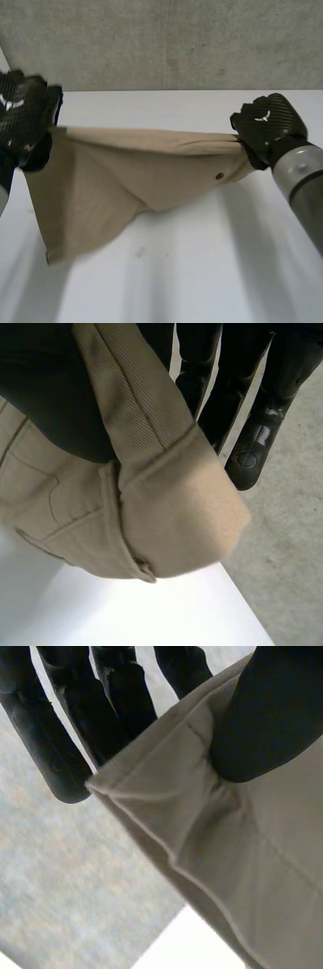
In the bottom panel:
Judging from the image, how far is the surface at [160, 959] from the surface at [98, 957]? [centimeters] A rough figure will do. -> 15 cm or so.
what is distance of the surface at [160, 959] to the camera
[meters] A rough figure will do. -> The depth is 0.70 m.
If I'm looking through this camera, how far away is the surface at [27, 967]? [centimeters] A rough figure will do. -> 73 cm, roughly.
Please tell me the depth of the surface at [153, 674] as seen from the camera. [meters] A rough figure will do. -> The surface at [153, 674] sits about 0.75 m away.
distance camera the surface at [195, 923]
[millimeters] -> Roughly 692 mm from the viewpoint.
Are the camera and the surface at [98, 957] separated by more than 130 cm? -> nope
